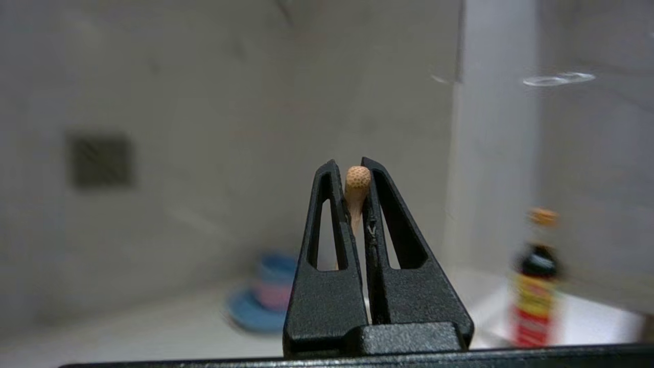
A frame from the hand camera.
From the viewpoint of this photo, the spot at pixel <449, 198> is 51.3 cm away.
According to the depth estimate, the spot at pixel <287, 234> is 81.3 cm from the camera.
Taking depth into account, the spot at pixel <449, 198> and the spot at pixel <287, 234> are 42.4 cm apart.
